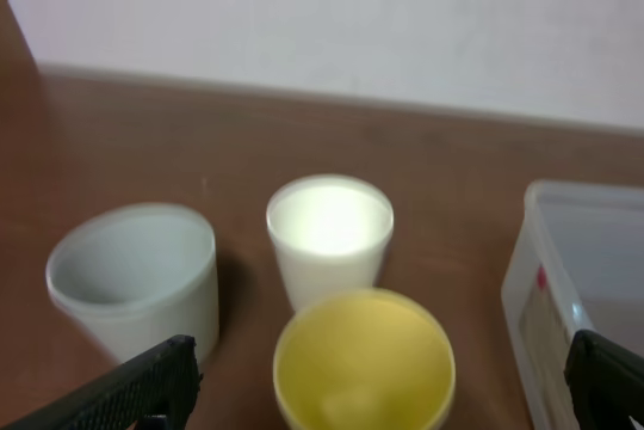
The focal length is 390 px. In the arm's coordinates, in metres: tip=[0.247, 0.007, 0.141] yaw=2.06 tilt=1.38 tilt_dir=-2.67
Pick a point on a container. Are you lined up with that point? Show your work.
Container: at (630, 269)
Going straight down, the gripper lands: below the picture
Offset right in the picture ≈ 0.212 m
Offset up in the picture ≈ 0.159 m
Picture right, in the arm's axes = (cos(yaw), sin(yaw)) = (cos(2.06), sin(2.06)) = (-0.470, 0.883)
Picture up, in the arm's axes = (-sin(yaw), cos(yaw)) = (-0.883, -0.470)
Move = offset right * picture right + offset up * picture up = 0.212 * (-0.470, 0.883) + 0.159 * (-0.883, -0.470) = (-0.240, 0.112) m
New position = tip + move = (0.247, 0.007) + (-0.240, 0.112) = (0.007, 0.119) m
Distance to move = sqrt((-0.240)^2 + 0.112^2) = 0.265 m
Lined up (within 0.02 m)? 0.265 >= 0.02, so no
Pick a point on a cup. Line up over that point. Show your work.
Cup: at (328, 210)
Going straight down, the gripper lands: below the picture
Offset right in the picture ≈ -0.025 m
Offset up in the picture ≈ 0.172 m
Picture right, in the arm's axes = (cos(yaw), sin(yaw)) = (cos(2.06), sin(2.06)) = (-0.470, 0.883)
Picture up, in the arm's axes = (-sin(yaw), cos(yaw)) = (-0.883, -0.470)
Move = offset right * picture right + offset up * picture up = -0.025 * (-0.470, 0.883) + 0.172 * (-0.883, -0.470) = (-0.140, -0.103) m
New position = tip + move = (0.247, 0.007) + (-0.140, -0.103) = (0.107, -0.096) m
Distance to move = sqrt((-0.140)^2 + (-0.103)^2) = 0.174 m
Lined up before moving (within 0.02 m)? 0.174 >= 0.02, so no
